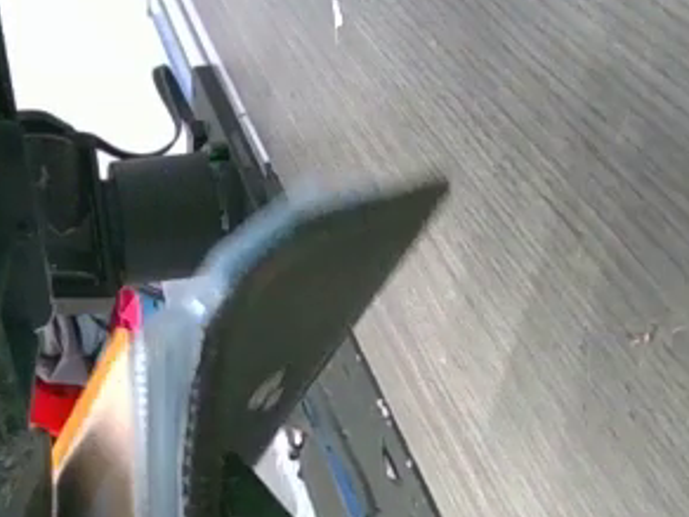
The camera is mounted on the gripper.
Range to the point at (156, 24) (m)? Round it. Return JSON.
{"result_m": 0.74}
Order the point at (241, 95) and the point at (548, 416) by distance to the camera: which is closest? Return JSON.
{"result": "point at (548, 416)"}
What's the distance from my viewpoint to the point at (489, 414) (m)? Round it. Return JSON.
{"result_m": 0.28}
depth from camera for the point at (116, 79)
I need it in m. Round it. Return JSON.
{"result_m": 0.78}
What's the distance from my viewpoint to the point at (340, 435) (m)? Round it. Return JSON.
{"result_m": 0.41}
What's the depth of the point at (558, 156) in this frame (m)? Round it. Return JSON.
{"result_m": 0.23}
